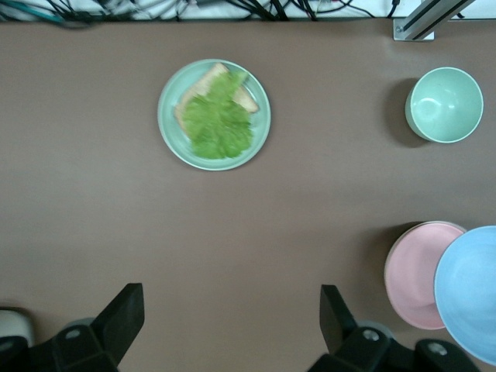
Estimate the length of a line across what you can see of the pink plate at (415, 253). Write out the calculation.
Actual size ≈ 18.7 cm
Opposite edges: (408, 323), (431, 221)
Apparent size = √((431 - 408)² + (323 - 221)²) = 105 px
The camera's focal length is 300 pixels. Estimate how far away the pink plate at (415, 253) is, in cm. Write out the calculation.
Distance = focal length × actual size / apparent size = 300 × 18.7 / 105 = 53.4 cm
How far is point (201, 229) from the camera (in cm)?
56.3
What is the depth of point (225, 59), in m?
0.561
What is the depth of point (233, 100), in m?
0.530
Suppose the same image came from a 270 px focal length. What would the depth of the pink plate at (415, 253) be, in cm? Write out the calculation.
Distance = focal length × actual size / apparent size = 270 × 18.7 / 105 = 48.1 cm
